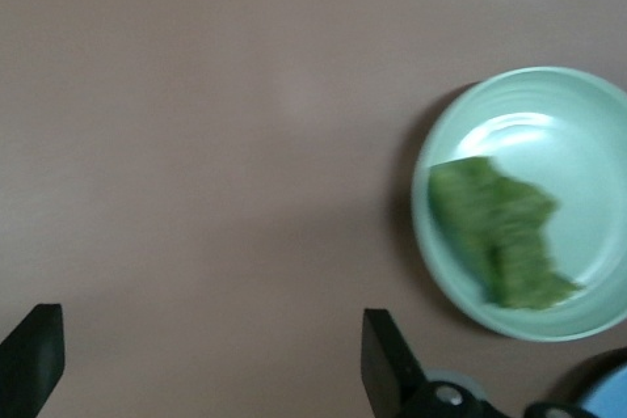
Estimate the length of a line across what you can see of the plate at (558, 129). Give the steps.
True size ≈ 19.7 cm
Edges: (536, 68), (536, 340)
Size in the image = 340 - 68 = 272 px
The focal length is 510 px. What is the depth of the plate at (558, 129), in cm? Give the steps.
Depth = focal length · true size / size in the image = 510 · 19.7 / 272 = 36.9 cm
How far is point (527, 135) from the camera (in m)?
0.393
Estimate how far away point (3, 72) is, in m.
0.363
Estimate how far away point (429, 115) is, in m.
0.386
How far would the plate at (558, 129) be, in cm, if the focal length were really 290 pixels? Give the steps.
Depth = focal length · true size / size in the image = 290 · 19.7 / 272 = 21.0 cm
